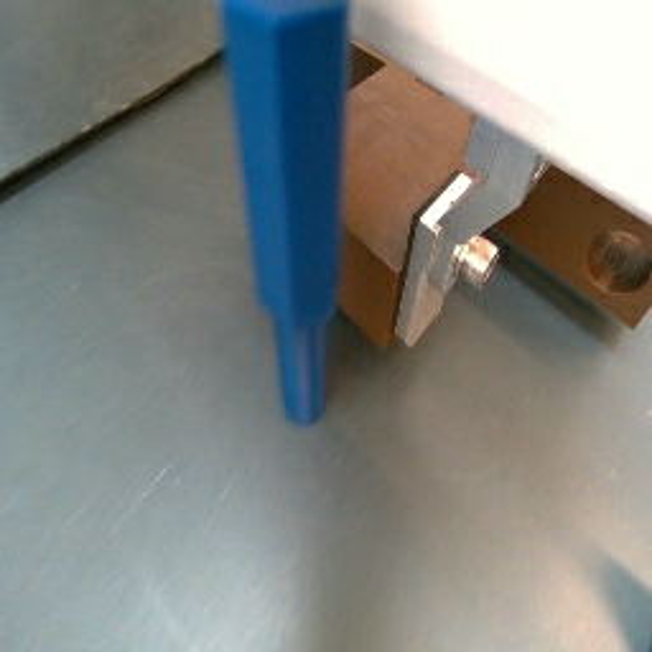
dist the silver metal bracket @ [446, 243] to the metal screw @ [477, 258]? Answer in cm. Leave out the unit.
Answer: 0.9
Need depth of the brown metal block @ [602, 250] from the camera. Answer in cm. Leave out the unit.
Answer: 15.6
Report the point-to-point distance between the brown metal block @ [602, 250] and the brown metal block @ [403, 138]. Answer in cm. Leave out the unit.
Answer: 8.6
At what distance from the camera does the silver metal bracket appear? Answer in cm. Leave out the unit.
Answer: 11.0
